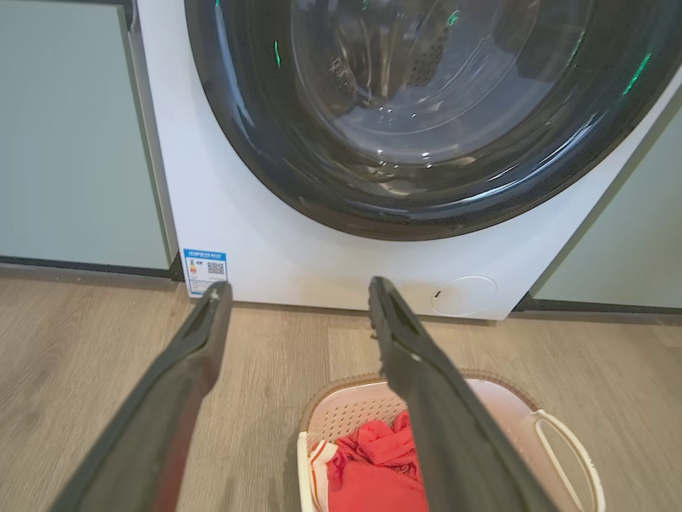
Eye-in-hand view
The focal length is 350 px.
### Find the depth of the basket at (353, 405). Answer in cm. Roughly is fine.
Maybe 45 cm.

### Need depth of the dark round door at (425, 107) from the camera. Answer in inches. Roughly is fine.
It's roughly 16 in from the lens.

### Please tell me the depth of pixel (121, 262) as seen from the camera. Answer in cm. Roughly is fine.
56 cm or so.

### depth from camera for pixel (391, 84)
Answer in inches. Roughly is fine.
Its depth is about 16 in.

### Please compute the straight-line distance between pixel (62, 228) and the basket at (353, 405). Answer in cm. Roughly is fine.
51 cm

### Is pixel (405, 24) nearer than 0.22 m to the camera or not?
no

